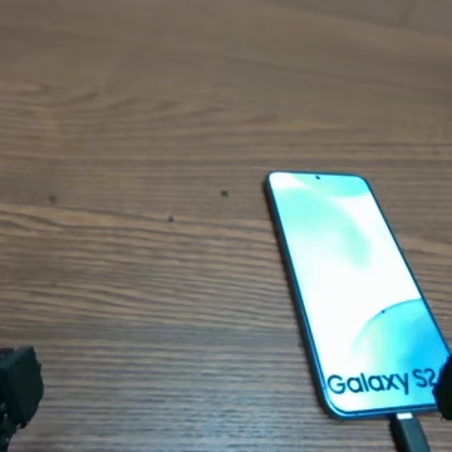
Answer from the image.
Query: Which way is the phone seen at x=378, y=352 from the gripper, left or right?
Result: For the phone seen at x=378, y=352, it's right.
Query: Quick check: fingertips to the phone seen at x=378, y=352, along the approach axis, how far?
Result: 3.3in ahead.
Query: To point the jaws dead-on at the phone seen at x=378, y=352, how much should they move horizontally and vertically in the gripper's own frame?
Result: Shift 3.0in right and 2.9in down.
